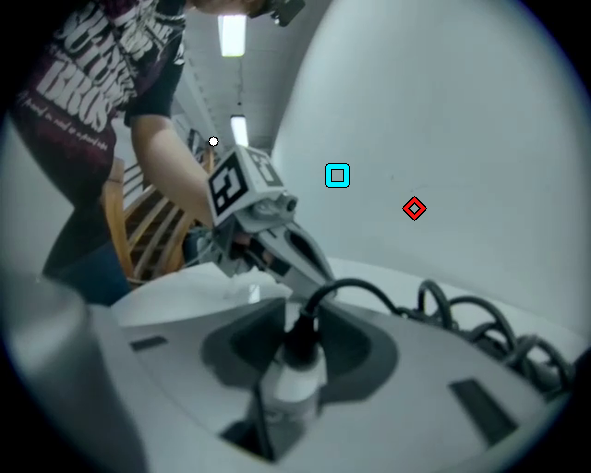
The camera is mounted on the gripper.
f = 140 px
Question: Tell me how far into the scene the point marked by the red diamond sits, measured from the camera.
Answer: 263 mm

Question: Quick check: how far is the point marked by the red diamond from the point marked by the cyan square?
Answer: 361 mm

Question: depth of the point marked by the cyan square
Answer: 554 mm

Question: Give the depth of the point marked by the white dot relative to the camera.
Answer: 2158 mm

